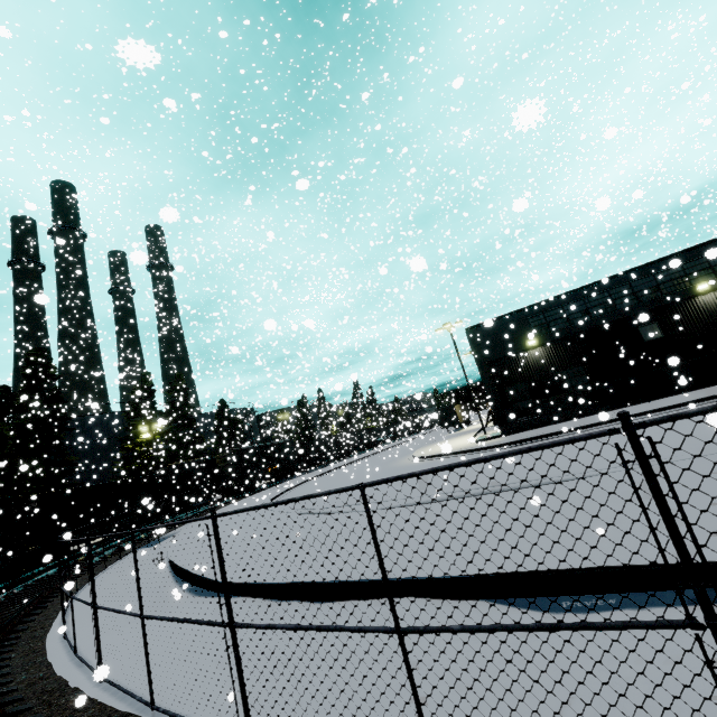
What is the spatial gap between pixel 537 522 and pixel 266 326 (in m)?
5.97

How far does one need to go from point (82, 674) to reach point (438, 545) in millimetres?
6395

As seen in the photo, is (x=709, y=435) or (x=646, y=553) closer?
(x=646, y=553)

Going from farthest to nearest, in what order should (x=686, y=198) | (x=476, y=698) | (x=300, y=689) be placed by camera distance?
(x=686, y=198), (x=300, y=689), (x=476, y=698)

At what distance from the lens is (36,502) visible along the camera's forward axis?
835 inches

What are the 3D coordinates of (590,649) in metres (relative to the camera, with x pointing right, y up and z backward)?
(2.20, -2.75, -3.39)

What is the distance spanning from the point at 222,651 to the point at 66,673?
3224mm

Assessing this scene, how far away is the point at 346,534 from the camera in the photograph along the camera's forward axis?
9570 millimetres

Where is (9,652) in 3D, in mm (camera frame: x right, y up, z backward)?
(-7651, -6447, -7859)

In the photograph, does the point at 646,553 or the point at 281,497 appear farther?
the point at 281,497

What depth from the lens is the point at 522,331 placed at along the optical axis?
80.3 ft

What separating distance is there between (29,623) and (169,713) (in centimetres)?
963

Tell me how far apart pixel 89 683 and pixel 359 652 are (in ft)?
15.1

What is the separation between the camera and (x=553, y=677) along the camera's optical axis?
318 cm

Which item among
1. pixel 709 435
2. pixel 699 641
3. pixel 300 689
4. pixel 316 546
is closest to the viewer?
pixel 699 641

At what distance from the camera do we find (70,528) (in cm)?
2284

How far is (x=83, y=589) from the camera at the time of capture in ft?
42.6

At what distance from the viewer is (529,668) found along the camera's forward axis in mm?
3361

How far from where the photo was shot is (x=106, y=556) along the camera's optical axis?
18797 mm

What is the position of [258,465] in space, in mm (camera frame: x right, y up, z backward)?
(-11240, -11993, -40188)

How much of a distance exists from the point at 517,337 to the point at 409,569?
2163cm

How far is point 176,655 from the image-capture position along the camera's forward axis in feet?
18.6

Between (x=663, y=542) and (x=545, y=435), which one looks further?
(x=545, y=435)
